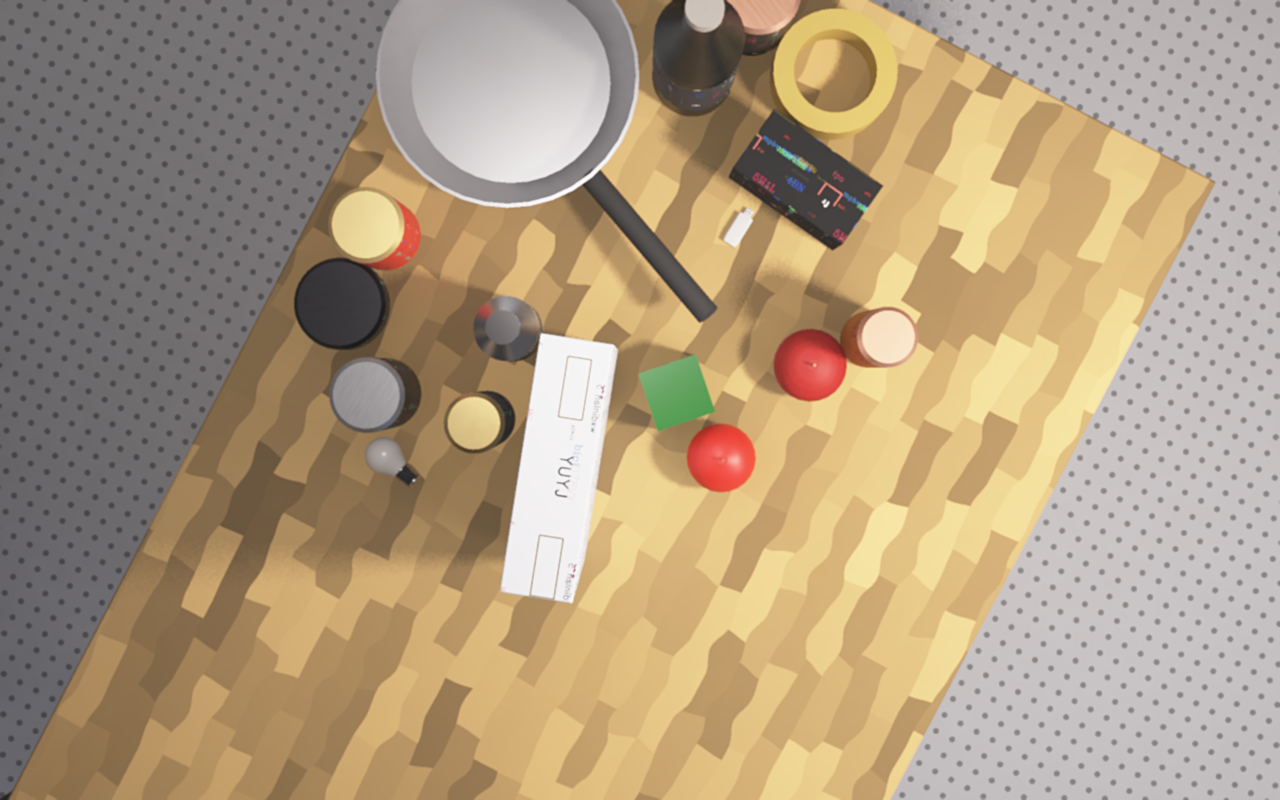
Q1. depth from camera for the can located at <374, 394>
A1. From the lens, the can located at <374, 394> is about 1.48 m away.

Q2. Estimate the camera's range to the bulb located at <389, 460>.
A2. Measured from the camera, the bulb located at <389, 460> is 1.57 m away.

Q3. What is the depth value of pixel <584, 39>?
A3. The distance between the lens and pixel <584, 39> is 1.59 m.

